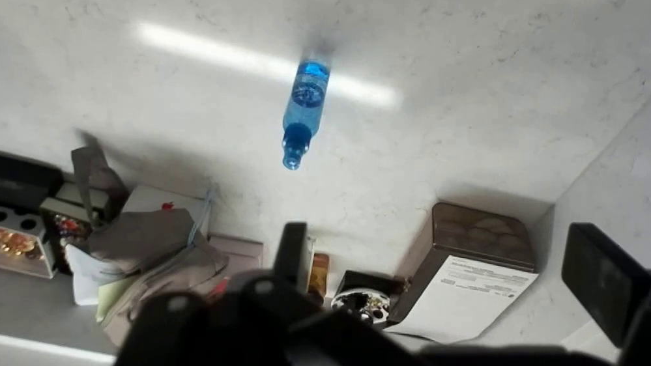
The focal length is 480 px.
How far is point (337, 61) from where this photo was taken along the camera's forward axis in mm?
448

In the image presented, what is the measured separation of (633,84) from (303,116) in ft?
0.999

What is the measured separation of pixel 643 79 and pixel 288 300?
0.452 m

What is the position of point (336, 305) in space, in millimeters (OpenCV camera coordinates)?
(17, 189, 734)

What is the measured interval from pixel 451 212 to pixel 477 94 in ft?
0.532

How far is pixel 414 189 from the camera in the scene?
565 millimetres

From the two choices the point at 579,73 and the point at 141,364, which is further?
the point at 579,73

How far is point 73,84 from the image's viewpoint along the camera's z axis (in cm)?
50.6

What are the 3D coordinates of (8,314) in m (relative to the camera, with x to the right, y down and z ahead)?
(-0.421, 0.175, 0.655)

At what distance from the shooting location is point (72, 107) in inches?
20.95

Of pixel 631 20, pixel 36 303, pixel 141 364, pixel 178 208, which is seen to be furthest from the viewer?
pixel 36 303

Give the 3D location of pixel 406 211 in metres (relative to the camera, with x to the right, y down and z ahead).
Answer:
(0.102, 0.036, 0.597)

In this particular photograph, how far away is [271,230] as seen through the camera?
2.166 feet

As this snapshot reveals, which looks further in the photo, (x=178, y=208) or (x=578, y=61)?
(x=178, y=208)

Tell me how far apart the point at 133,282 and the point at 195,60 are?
25.0cm

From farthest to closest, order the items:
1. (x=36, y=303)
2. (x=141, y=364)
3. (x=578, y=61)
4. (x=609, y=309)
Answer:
(x=36, y=303)
(x=578, y=61)
(x=609, y=309)
(x=141, y=364)

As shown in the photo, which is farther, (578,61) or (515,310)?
(515,310)

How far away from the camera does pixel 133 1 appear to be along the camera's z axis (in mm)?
428

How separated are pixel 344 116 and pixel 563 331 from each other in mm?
322

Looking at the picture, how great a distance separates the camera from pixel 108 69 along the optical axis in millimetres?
487

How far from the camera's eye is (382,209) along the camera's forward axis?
1.968ft

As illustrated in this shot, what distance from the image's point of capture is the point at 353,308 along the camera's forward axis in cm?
73.0

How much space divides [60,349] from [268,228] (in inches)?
12.33
